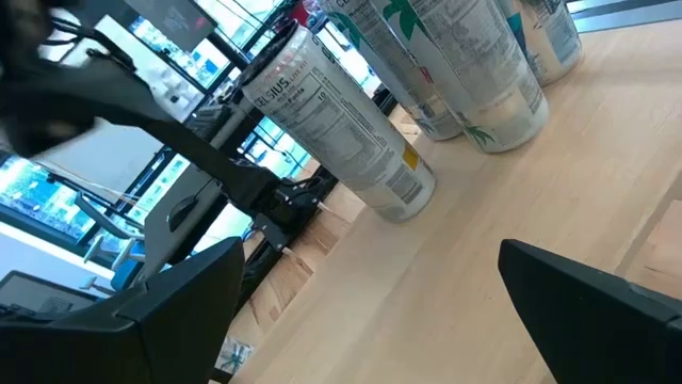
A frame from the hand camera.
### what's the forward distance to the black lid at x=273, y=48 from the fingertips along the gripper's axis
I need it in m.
0.124 m

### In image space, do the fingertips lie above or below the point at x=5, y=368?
Above

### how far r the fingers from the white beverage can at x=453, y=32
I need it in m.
0.139 m

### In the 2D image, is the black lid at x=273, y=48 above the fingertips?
Yes

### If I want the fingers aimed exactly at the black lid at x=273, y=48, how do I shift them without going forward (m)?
Left by 0.055 m and up by 0.063 m

